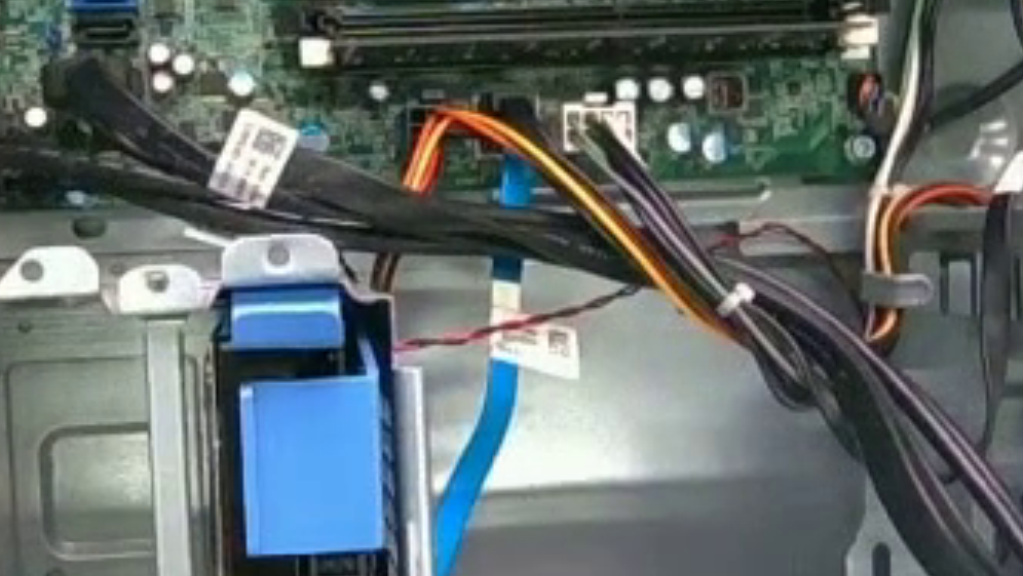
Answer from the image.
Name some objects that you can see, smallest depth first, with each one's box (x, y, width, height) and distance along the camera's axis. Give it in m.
blue plastic latch: [228, 286, 117, 65]; 0.178 m
blue plastic latch: [237, 373, 151, 185]; 0.183 m
yellow cable: [866, 182, 120, 160]; 0.313 m

